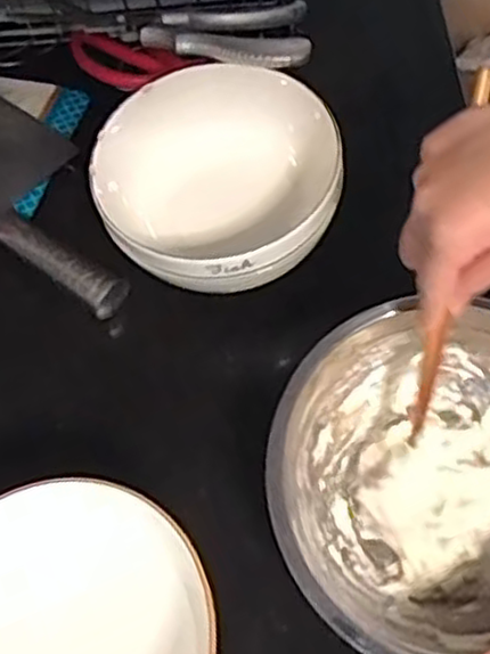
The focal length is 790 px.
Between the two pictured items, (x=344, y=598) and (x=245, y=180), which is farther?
(x=245, y=180)

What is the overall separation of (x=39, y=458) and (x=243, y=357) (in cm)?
14.2

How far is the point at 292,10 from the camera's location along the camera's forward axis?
1.919ft

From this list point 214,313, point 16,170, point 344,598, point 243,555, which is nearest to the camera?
point 344,598

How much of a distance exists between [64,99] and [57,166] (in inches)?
2.76

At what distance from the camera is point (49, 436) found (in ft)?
1.713

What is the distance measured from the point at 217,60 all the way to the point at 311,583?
328 mm

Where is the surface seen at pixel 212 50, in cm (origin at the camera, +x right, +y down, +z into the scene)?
(-2.3, -18.8, 51.6)

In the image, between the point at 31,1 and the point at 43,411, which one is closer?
the point at 43,411

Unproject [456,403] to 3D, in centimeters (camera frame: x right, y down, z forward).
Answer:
(13.3, 4.7, 50.1)

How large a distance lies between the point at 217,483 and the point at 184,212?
0.177 metres

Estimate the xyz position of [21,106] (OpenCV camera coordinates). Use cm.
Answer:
(-18.1, -18.0, 63.4)

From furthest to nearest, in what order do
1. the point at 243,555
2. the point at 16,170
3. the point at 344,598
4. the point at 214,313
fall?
the point at 16,170
the point at 214,313
the point at 243,555
the point at 344,598

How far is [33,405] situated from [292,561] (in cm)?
20.5

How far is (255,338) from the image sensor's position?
55.0 centimetres

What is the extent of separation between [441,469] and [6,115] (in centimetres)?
42.3

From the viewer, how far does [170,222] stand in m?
0.536

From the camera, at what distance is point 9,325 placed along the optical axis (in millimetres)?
556

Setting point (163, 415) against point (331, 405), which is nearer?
point (331, 405)

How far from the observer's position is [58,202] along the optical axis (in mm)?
589

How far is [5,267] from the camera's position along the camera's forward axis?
571mm

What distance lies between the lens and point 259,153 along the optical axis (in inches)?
21.14

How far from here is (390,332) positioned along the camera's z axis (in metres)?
0.469
